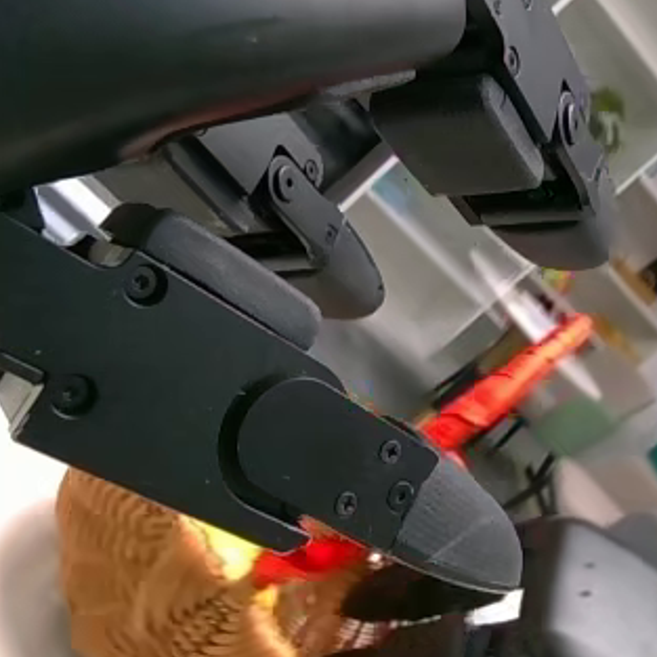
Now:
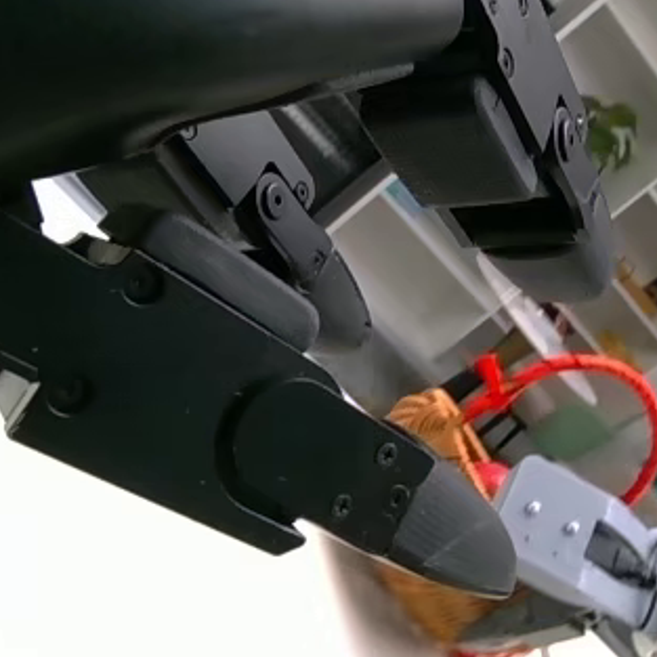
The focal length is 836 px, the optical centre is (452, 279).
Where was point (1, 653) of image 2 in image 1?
out of view
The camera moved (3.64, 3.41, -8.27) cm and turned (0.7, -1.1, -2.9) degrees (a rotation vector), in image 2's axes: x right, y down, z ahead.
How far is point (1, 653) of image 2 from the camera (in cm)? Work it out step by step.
Match in image 1: out of view, so can't triangulate
Depth by eye ~ 31.4 cm
